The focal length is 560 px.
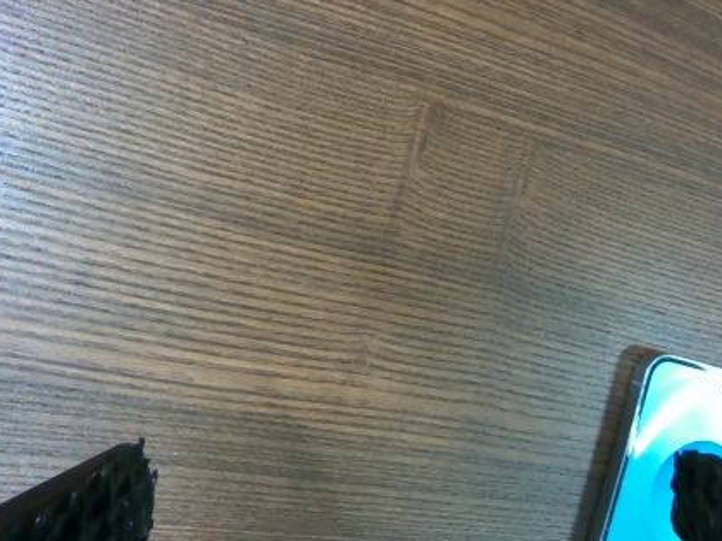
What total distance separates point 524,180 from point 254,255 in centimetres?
8.7

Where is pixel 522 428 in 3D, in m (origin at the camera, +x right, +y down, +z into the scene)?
(0.054, 0.052, 0.180)

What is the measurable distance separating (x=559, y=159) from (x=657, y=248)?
0.050m

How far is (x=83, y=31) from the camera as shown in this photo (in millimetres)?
151

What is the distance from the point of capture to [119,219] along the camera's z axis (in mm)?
154

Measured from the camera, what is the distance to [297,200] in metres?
0.163

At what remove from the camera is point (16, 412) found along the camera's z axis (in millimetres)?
151

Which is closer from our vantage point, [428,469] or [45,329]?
[45,329]

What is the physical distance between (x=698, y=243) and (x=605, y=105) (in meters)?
0.062

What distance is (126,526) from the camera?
93mm

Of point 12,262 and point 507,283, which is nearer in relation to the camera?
point 12,262

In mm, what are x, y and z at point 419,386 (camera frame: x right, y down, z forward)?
(18, 36, 172)

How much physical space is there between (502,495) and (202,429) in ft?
0.319

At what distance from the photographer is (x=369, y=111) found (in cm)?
16.6

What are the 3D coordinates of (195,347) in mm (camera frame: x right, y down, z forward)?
(-45, 21, 159)

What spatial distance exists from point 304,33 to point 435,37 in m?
0.039

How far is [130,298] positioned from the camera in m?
0.155

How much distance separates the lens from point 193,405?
0.522 ft

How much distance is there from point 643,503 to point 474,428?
0.071 m

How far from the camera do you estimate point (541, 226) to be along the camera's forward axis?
178 millimetres
